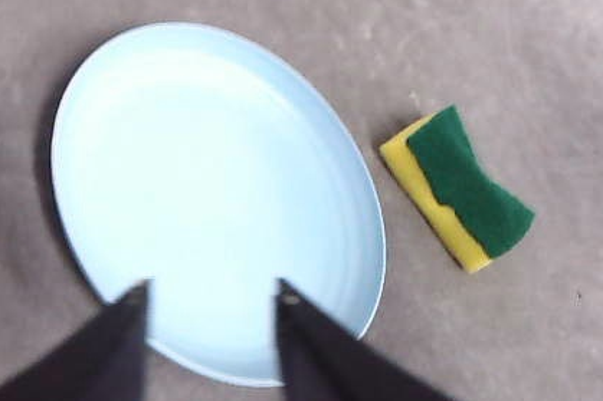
After a horizontal flip of this photo, the gripper would be on which side of the yellow-and-green sponge seen at (478, 219): right or left?
A: left B: right
B
Which edge of the yellow-and-green sponge seen at (478, 219), left or right as the camera sees it, should a person grab to hold it at the end nearest the gripper?
A: right B: left
B
